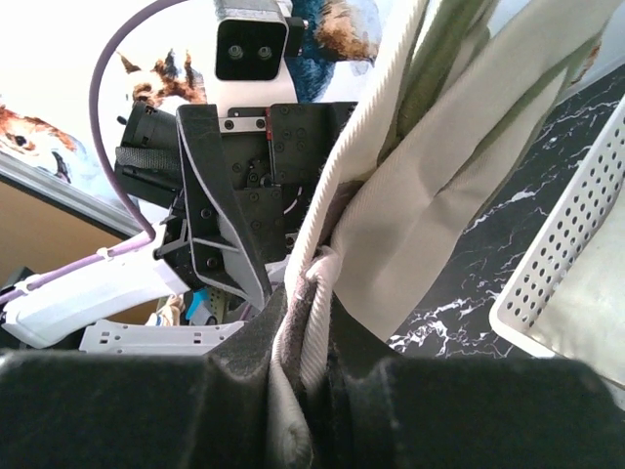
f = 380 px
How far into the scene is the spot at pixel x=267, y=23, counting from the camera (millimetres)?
213 millimetres
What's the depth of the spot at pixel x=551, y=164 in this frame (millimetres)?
473 millimetres
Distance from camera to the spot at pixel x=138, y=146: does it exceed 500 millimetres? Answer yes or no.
no
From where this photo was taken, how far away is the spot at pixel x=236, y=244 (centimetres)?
19.2 centimetres
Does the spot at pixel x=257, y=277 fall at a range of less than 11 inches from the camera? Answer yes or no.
yes
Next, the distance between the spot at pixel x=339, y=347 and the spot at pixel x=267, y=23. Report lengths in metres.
0.197 metres
